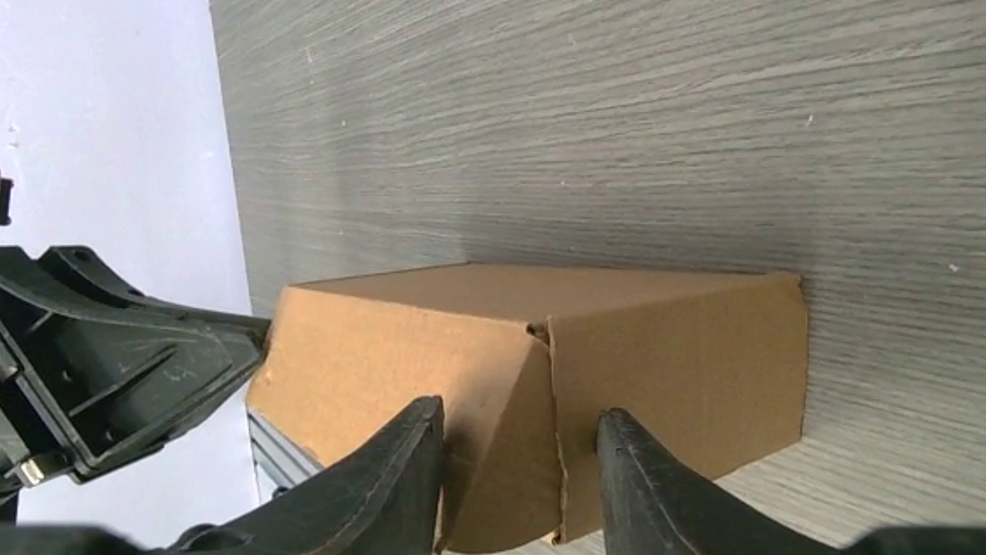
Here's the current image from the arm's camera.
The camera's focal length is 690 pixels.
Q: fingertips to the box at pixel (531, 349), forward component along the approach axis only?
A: Roughly 7 mm ahead of the tips.
